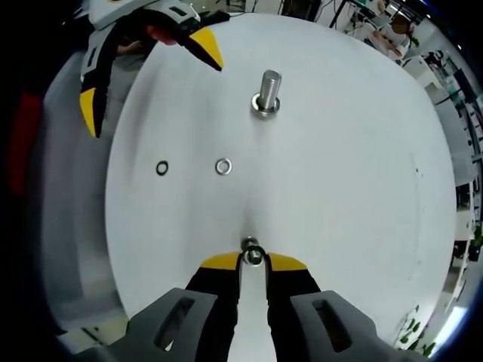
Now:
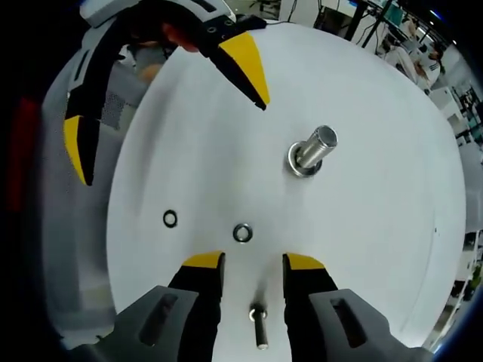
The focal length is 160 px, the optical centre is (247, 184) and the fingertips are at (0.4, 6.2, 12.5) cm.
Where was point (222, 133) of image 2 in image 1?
[197, 97]
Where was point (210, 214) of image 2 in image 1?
[194, 156]
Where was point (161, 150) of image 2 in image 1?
[149, 120]
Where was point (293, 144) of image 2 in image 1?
[255, 95]
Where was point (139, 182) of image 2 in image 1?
[132, 151]
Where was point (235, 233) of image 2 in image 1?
[216, 167]
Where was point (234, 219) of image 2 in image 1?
[214, 157]
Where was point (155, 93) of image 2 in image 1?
[142, 80]
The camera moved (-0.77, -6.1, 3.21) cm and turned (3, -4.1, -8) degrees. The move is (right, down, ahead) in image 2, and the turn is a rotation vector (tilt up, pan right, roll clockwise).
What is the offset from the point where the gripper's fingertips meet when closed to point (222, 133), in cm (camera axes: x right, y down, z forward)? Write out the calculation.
In image 1: (197, 97)
Lens distortion: too large to triangulate
Depth by eye ~ 17.3 cm
Right of the camera ~ -2.8 cm
Down from the camera ~ -5.7 cm
Offset = (right, down, depth) - fingertips = (-2.8, -5.7, 17.3) - (0.4, 6.2, 12.5) = (-3.2, -11.9, 4.8) cm
Between the fingers? no
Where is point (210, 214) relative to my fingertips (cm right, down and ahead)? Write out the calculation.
In image 1: (194, 156)
Lens distortion: small
Without the rotation = (194, 156) rotated by (-3, 4.1, 8) degrees = (210, 159)
Shift in y = 159 - 214 = -55 px
Pixels from centre = 159 - 184 = -25 px
Depth = (focal length * move down - pixels from centre * move ahead) / shift = (160 * (-6.1) - (-25) * 3.21) / (-55) = (-976 - (-80.25)) / (-55) = -895.75 / (-55) = 16.3 cm
Right of the camera ~ -3.9 cm
Down from the camera ~ 3.2 cm
Offset = (right, down, depth) - fingertips = (-3.9, 3.2, 16.3) - (0.4, 6.2, 12.5) = (-4.3, -3.0, 3.8) cm
Between the fingers? no
